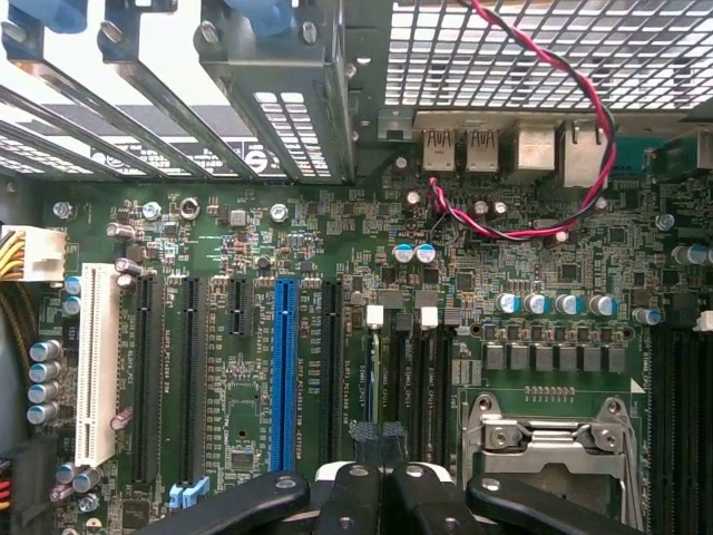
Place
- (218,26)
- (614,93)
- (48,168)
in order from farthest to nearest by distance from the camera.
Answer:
(48,168) > (614,93) > (218,26)

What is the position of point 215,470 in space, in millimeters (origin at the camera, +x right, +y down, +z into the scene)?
(-63, 89, 196)

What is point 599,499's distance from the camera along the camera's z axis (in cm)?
18.9

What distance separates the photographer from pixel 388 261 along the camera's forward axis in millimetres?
197

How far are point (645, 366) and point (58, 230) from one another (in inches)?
10.76

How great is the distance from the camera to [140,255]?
0.20 metres

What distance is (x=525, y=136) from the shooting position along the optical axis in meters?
0.17

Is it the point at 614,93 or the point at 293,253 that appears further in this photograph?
the point at 293,253

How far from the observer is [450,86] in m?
0.14

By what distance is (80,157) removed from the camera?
0.17 metres

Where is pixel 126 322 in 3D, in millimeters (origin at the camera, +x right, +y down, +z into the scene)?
(-105, 23, 199)

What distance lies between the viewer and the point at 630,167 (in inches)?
7.55

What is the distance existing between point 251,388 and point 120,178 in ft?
0.37

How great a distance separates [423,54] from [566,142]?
7.6 centimetres

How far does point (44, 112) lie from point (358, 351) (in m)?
0.14

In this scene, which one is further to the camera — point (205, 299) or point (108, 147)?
point (205, 299)

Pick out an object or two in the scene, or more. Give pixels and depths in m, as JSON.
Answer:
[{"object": "silver processor socket", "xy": [552, 430], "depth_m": 0.189}]

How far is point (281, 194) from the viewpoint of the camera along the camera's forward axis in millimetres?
200
